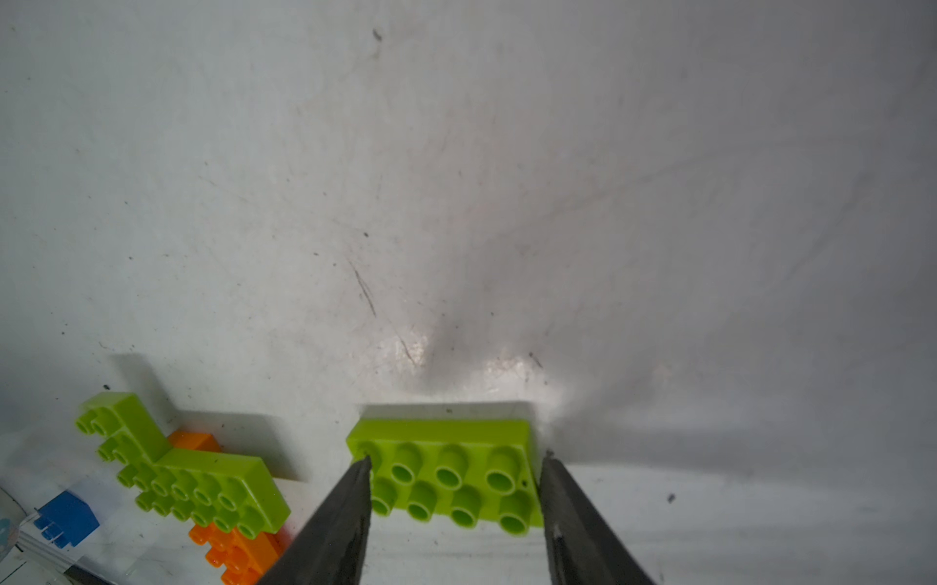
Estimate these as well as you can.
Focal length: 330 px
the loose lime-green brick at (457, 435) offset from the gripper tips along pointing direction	1 centimeter
